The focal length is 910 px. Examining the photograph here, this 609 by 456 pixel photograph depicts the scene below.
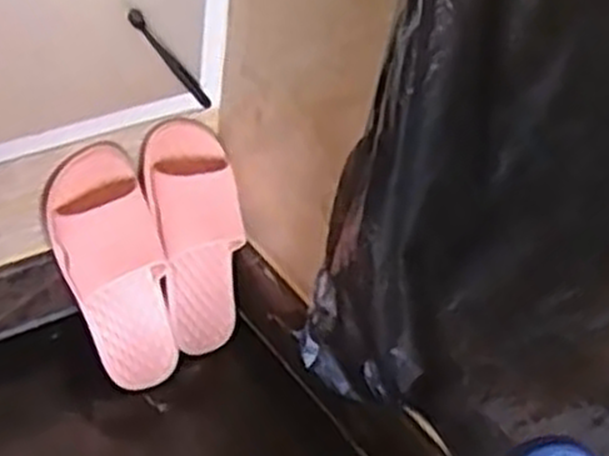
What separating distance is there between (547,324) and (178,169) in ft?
1.464

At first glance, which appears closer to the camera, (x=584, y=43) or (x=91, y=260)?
(x=584, y=43)

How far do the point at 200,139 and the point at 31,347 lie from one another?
0.309 metres

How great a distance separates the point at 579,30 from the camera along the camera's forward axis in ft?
1.762

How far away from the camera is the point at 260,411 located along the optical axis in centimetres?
96.8

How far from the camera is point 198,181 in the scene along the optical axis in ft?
3.104

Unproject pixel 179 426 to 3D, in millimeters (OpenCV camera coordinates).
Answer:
(-136, 216, 976)

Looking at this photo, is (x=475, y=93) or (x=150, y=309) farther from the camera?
(x=150, y=309)

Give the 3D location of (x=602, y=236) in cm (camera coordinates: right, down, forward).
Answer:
(18.7, 0.6, 58.7)

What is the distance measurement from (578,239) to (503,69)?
12.2 cm

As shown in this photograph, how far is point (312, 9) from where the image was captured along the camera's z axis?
844mm

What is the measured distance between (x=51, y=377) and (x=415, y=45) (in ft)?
2.062

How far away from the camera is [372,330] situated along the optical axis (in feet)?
2.555

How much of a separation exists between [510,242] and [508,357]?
0.281 feet

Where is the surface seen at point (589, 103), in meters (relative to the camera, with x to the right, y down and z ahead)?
(0.169, -0.074, 0.557)

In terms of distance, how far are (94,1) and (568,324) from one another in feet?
2.106

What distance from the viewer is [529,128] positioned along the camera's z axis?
599 millimetres

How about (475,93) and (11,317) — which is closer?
(475,93)

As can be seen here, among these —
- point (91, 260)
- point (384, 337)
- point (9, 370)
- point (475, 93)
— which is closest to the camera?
point (475, 93)

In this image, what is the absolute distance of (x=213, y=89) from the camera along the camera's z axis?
942mm

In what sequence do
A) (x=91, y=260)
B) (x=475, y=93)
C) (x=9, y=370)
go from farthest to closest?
(x=9, y=370), (x=91, y=260), (x=475, y=93)

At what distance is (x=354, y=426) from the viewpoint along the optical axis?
979mm

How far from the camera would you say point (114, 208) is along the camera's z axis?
90.7 centimetres
